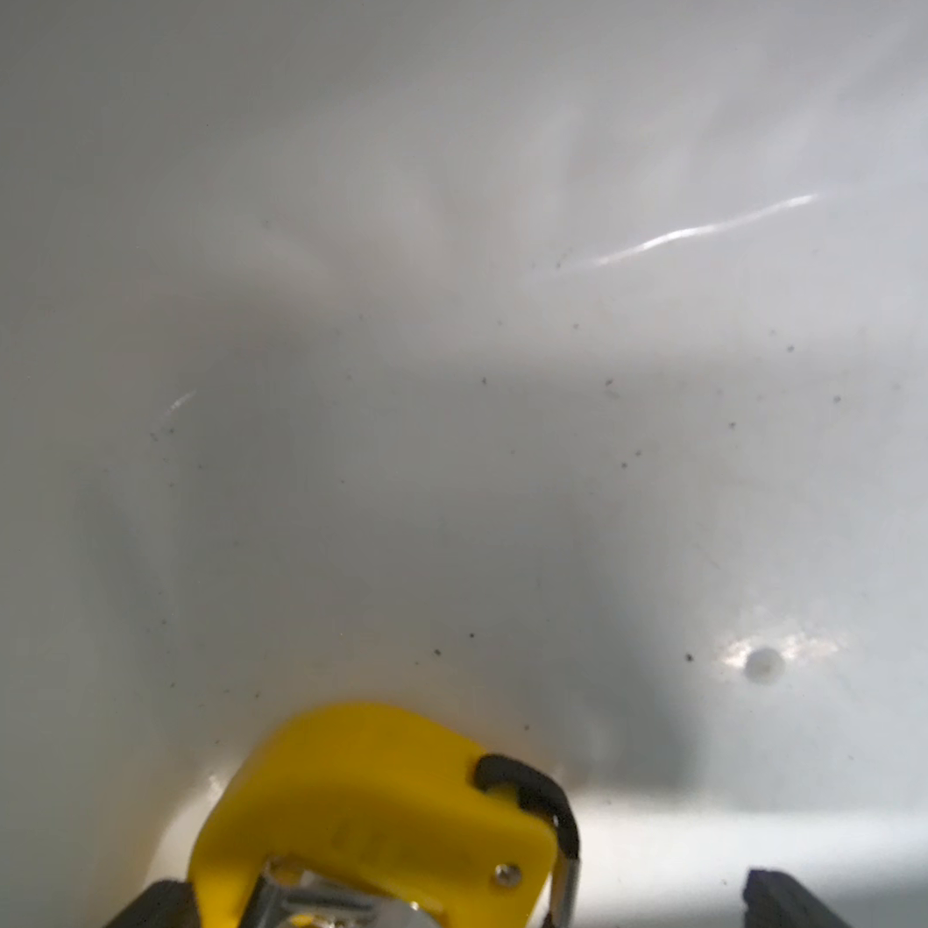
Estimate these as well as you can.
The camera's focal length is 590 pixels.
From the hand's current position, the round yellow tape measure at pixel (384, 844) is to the left.
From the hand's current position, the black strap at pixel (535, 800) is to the right.
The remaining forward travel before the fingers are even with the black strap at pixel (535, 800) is 1 centimeter.
